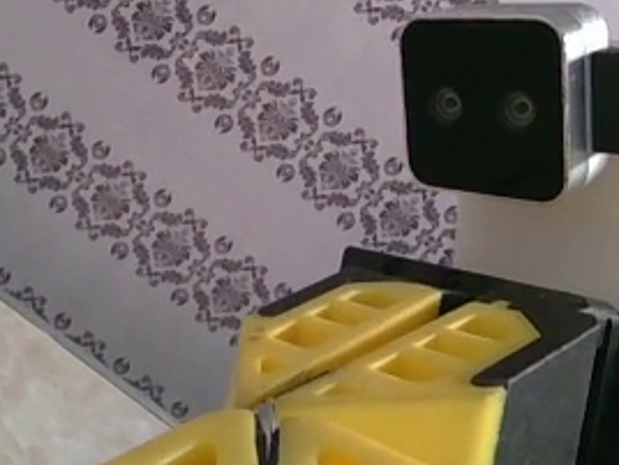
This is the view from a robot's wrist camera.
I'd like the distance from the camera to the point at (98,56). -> roughly 66.4 cm
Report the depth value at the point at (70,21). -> roughly 65.5 cm
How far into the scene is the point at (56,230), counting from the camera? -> roughly 71.0 cm
